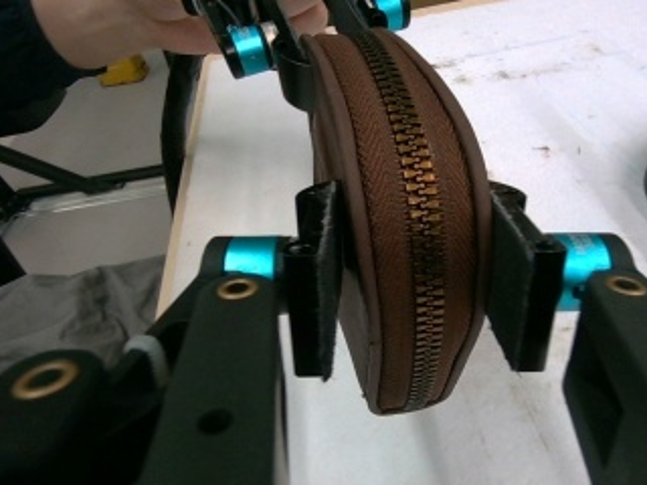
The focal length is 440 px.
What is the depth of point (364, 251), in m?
0.093
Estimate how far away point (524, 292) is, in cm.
8.4
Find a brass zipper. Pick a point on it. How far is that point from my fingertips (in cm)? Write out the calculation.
Where the fingertips would meet: at (406, 267), depth ≈ 11.2 cm
Brass zipper: at (423, 207), depth ≈ 9.3 cm
Forward = object depth - fingertip depth = 9.3 - 11.2 = -1.9 cm
Right of the fingertips ≈ 0.2 cm
Down from the fingertips ≈ -1.4 cm
Distance = sqrt(forward^2 + right^2 + down^2) = sqrt((-1.9)^2 + 0.2^2 + (-1.4)^2) = 2.4 cm
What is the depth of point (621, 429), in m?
0.062
